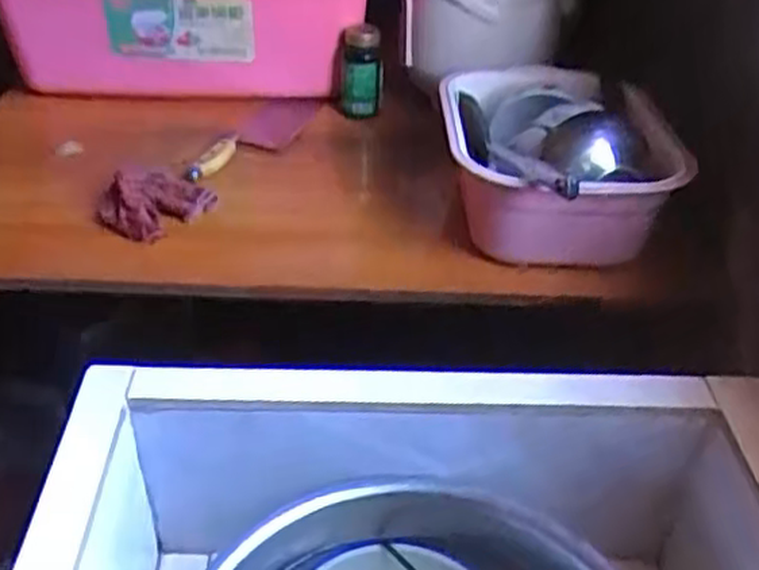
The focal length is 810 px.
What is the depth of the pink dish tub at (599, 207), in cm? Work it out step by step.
Opposite edges: (456, 164), (697, 164)
Physical span ≈ 25.6 cm
Span in the image = 697 − 456 = 241 px
Distance from the camera = focal length × physical span ÷ span in the image = 810 × 25.6 ÷ 241 = 86.0 cm
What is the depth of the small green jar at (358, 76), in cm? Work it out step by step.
Opposite edges: (363, 22), (360, 118)
Physical span ≈ 12.9 cm
Span in the image = √((363 − 360)² + (118 − 22)²) = 96 px
Distance from the camera = focal length × physical span ÷ span in the image = 810 × 12.9 ÷ 96 = 108.8 cm
